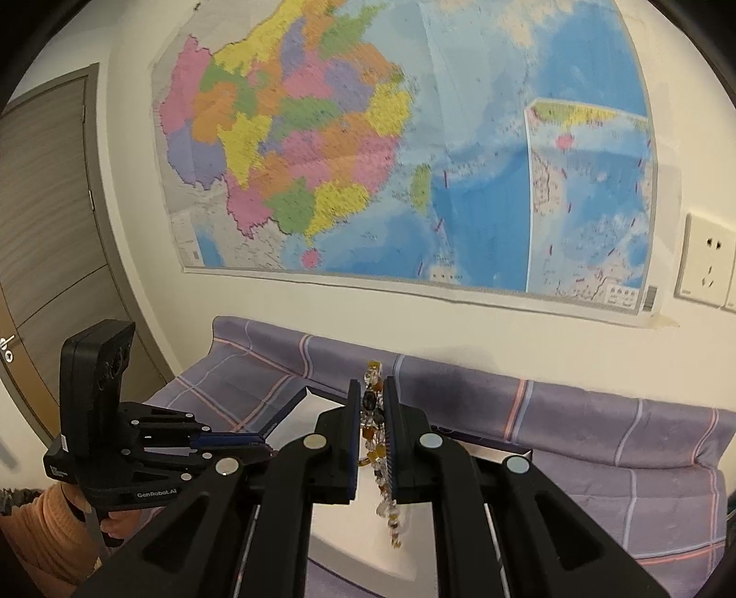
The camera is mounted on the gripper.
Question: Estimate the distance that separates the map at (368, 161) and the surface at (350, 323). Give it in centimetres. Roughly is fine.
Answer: 23 centimeters

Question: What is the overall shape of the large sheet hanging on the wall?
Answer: The sheet on the wall is rectangular.

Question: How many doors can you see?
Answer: You can see one door.

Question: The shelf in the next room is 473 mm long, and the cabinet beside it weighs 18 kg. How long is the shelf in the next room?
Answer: 473 mm

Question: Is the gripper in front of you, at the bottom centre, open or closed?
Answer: Your gripper is mostly closed, with its jaws close together.

